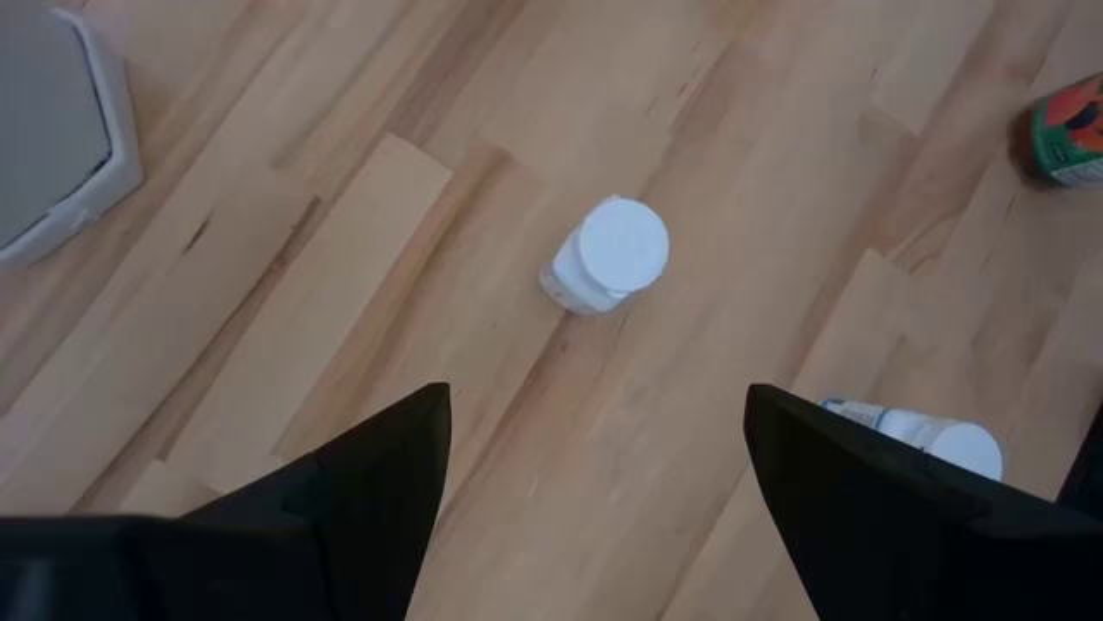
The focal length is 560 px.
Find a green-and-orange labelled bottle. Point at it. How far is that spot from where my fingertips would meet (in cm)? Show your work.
Where the fingertips would meet: pixel (607, 413), depth ≈ 11.0 cm
Green-and-orange labelled bottle: pixel (1055, 144), depth ≈ 33.2 cm
Forward = object depth - fingertip depth = 33.2 - 11.0 = 22.2 cm
Right of the fingertips ≈ 29.1 cm
Down from the fingertips ≈ -12.2 cm
Straight-line distance = √(forward² + right² + down²) = √(22.2² + 29.1² + (-12.2)²) = 38.6 cm
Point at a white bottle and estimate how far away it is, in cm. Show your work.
Location: (607, 266)
Edge pixels: (576, 228), (638, 291)
Size in the image = √((638 - 576)² + (291 - 228)²) = 88 px
Actual size ≈ 3.7 cm
Distance from the camera = focal length × actual size / size in the image = 560 × 3.7 / 88 = 23.5 cm
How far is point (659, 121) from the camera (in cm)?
32.5
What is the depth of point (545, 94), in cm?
31.5
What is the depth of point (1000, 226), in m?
0.359
